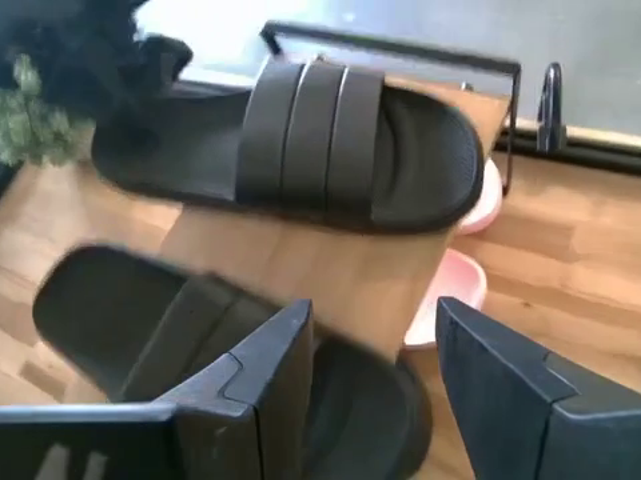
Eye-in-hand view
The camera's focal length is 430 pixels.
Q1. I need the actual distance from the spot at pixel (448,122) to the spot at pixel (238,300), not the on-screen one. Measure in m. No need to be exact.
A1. 0.17

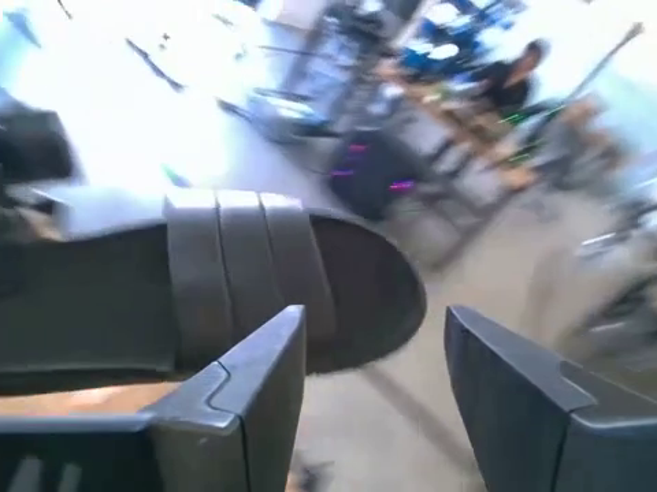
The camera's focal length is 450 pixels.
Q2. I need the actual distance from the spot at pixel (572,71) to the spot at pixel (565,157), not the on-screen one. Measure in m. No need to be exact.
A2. 0.73

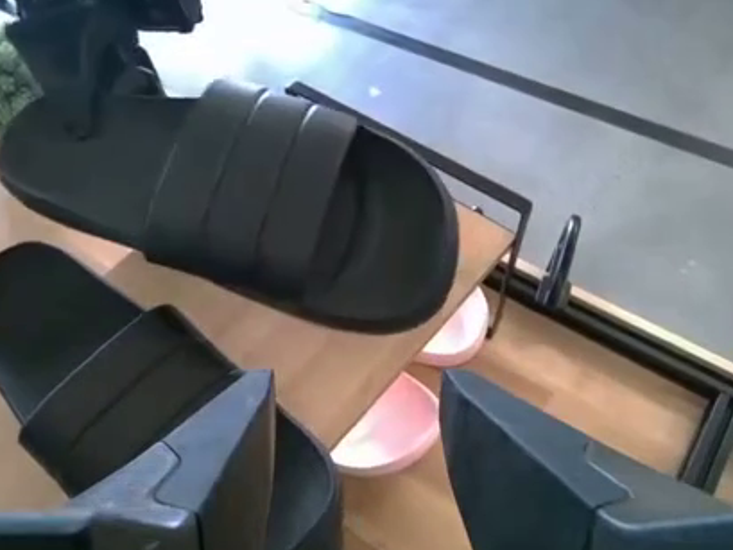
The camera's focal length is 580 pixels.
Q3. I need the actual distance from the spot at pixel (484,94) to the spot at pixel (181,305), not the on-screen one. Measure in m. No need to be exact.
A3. 1.80

